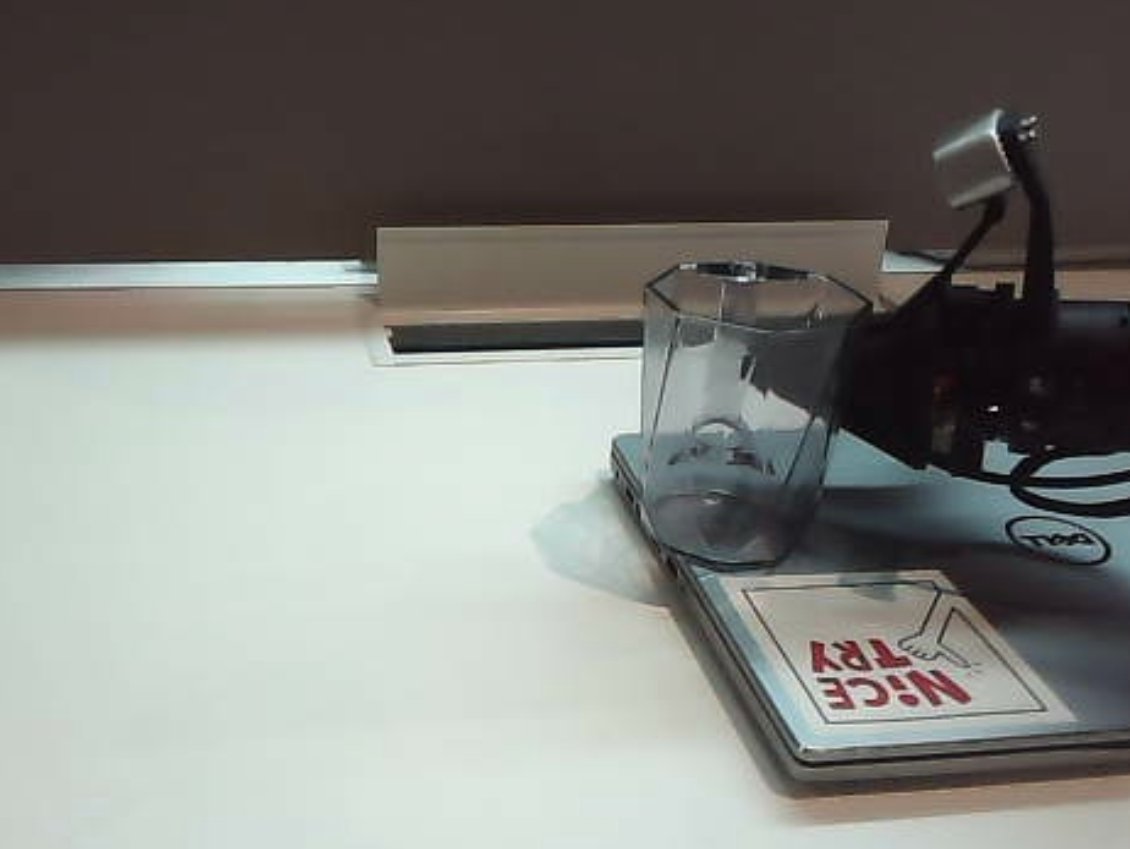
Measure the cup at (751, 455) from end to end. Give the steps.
Actual size ≈ 12.2 cm
Edges: (749, 567), (756, 264)
Size in the image = √((756 - 749)² + (567 - 264)²) = 303 px
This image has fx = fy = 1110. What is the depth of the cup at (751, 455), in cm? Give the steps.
Distance from the camera = focal length · actual size / size in the image = 1110 · 12.2 / 303 = 44.7 cm
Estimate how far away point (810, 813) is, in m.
0.350
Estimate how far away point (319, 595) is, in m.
0.450
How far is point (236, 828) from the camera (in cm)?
33.8
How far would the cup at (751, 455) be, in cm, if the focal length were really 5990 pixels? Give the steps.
Distance from the camera = focal length · actual size / size in the image = 5990 · 12.2 / 303 = 241.2 cm
